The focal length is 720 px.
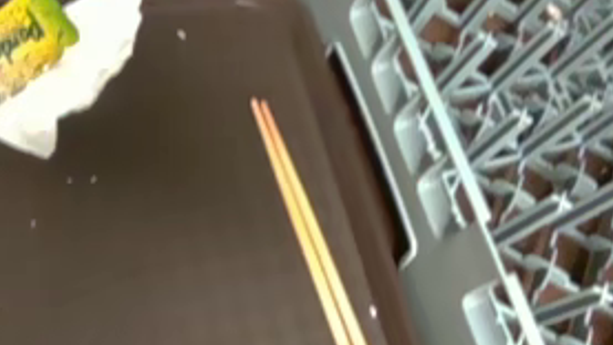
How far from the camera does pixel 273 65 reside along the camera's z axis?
0.487m

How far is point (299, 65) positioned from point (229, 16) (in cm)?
6.0

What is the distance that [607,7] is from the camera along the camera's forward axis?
58.0cm

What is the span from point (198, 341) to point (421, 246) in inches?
5.49

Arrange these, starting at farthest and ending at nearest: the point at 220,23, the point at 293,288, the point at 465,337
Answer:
the point at 220,23
the point at 293,288
the point at 465,337

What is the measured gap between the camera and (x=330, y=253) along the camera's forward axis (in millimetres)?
447

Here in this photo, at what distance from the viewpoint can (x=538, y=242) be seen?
19.12 inches

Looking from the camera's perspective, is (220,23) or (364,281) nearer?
(364,281)

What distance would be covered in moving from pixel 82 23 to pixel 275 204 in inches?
6.51

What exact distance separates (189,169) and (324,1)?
14.6cm

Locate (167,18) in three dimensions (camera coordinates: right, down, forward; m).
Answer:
(-0.095, -0.104, 0.479)

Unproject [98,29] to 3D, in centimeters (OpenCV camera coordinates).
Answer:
(-13.1, -9.0, 44.6)

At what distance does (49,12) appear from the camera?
0.421 metres

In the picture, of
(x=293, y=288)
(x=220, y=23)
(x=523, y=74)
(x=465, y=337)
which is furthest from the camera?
(x=523, y=74)

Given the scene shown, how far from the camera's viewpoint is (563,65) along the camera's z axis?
530mm

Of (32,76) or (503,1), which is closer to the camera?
(32,76)

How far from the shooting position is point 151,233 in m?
0.421

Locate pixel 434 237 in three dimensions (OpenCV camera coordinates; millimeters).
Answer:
(72, 37, 412)

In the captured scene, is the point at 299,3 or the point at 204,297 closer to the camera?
the point at 204,297

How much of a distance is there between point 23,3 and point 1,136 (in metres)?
0.083

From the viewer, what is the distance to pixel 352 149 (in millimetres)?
468

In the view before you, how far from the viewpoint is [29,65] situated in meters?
0.417

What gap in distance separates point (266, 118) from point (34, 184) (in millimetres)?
150
